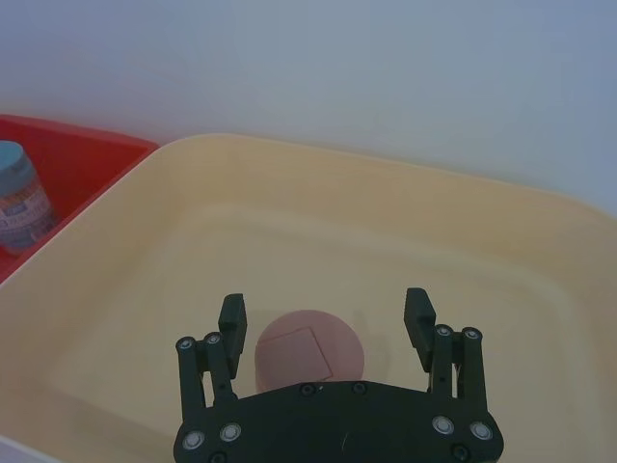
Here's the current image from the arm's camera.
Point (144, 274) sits 11.6 inches from the camera.
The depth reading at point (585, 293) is 11.2 inches.
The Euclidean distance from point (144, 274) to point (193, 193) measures 3.3 inches.
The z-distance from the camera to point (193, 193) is 13.2 inches.
